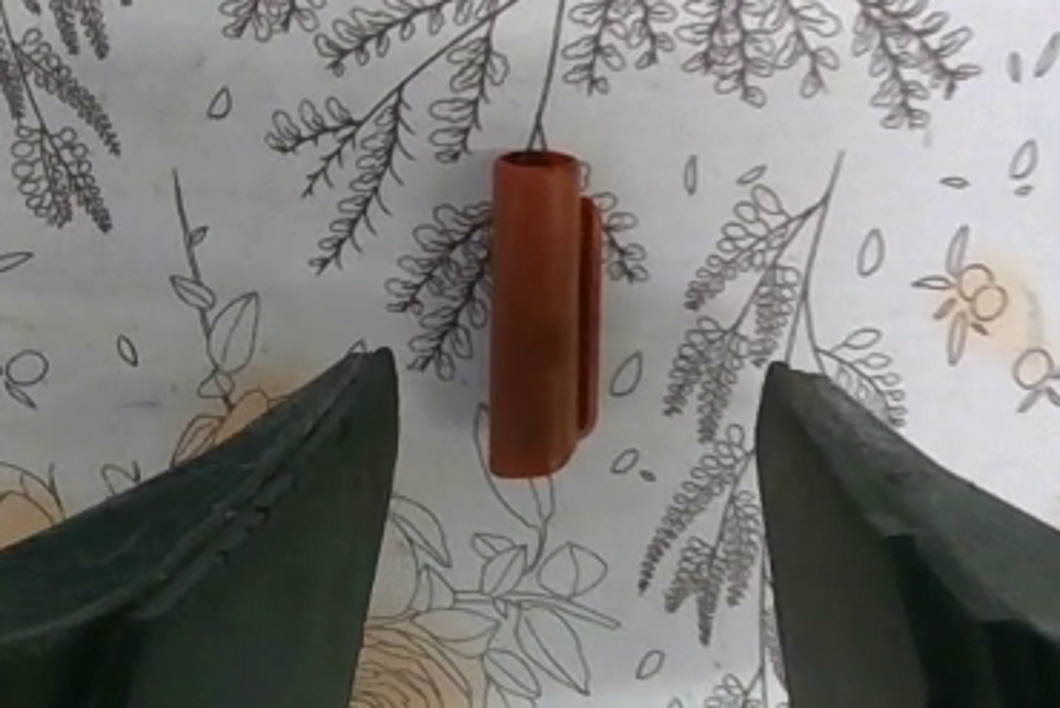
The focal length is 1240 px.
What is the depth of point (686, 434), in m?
0.173
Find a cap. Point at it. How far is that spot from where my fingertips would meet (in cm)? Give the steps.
Where the fingertips would meet: pixel (566, 401), depth: about 14.9 cm
Cap: pixel (542, 311), depth: about 15.6 cm
Ahead = object depth - fingertip depth = 15.6 - 14.9 = 0.7 cm
Right of the fingertips: about -0.3 cm
Down from the fingertips: about -1.0 cm
Straight-line distance = sqrt(ahead^2 + right^2 + down^2) = sqrt(0.7^2 + (-0.3)^2 + (-1.0)^2) = 1.3 cm
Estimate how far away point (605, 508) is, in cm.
17.5
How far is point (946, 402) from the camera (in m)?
0.175
